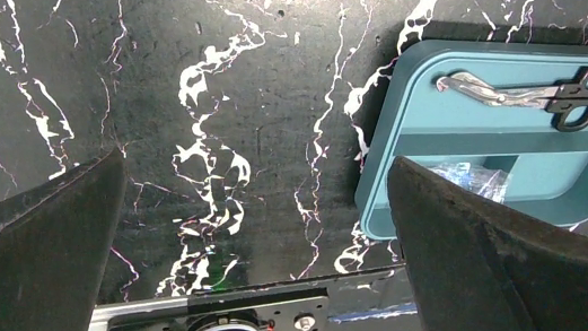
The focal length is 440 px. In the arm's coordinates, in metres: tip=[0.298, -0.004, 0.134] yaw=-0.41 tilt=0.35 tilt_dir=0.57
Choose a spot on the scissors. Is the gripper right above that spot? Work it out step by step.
Scissors: pixel (564, 97)
Going straight down, the gripper lands at: (215, 24)
Offset right in the image ≈ 0.246 m
Offset up in the image ≈ -0.072 m
Image right, in the arm's axes = (cos(yaw), sin(yaw)) = (cos(-0.41), sin(-0.41)) = (0.917, -0.399)
Image up, in the arm's axes = (-sin(yaw), cos(yaw)) = (0.399, 0.917)
Move = offset right × image right + offset up × image up = 0.246 × (0.917, -0.399) + (-0.072) × (0.399, 0.917) = (0.197, -0.164) m
New position = tip + move = (0.298, -0.004) + (0.197, -0.164) = (0.495, -0.168) m
Length of the move = √(0.197² + (-0.164)²) = 0.256 m
Lined up (within 0.02 m)? 0.256 ≥ 0.02, so no
